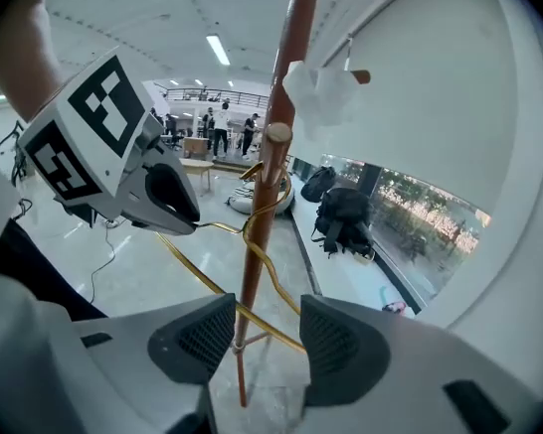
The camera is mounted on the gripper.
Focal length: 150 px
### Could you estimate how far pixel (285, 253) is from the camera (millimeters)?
Approximately 1370 mm

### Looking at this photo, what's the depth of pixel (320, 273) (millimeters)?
Approximately 957 mm

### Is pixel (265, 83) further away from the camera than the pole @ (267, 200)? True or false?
True

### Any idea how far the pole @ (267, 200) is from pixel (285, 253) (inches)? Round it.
Approximately 49 in

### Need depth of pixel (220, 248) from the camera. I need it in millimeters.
Approximately 1212 mm

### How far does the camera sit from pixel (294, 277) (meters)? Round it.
Approximately 1.12 m

